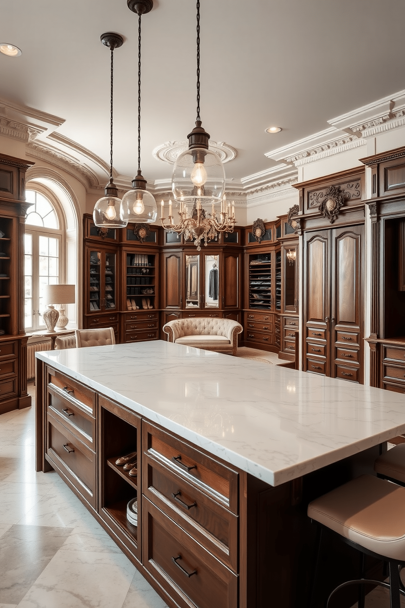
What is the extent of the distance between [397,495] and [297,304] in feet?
18.1

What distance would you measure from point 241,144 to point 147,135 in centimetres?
132

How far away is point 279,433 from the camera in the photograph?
1.29 meters

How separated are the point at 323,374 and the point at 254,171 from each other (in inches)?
153

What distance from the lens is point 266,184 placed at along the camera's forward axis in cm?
734

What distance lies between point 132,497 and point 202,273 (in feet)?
20.3

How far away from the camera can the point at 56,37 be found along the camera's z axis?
10.1 feet

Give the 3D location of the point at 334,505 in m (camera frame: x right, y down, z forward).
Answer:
(0.45, 0.69, 1.32)

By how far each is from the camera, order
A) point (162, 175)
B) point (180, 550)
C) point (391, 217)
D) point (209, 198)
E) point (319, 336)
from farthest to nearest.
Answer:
point (162, 175) > point (319, 336) > point (391, 217) > point (209, 198) > point (180, 550)

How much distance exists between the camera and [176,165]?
178 centimetres

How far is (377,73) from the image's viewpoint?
139 inches

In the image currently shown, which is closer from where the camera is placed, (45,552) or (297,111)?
(45,552)

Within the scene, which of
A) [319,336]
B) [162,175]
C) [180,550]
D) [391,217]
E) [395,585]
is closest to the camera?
[395,585]

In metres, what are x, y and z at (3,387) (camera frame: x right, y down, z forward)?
(-2.19, 0.92, 4.25)

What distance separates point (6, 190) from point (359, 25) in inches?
145

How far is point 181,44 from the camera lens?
10.3ft

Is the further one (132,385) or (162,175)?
(162,175)

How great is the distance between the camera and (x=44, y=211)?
6.22m

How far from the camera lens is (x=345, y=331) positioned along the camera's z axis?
4480 mm

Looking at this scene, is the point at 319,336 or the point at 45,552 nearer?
the point at 45,552

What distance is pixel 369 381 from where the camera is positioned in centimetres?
407

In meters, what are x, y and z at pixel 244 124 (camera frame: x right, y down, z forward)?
(0.52, -2.22, 4.80)

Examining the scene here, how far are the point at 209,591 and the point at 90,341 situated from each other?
314cm
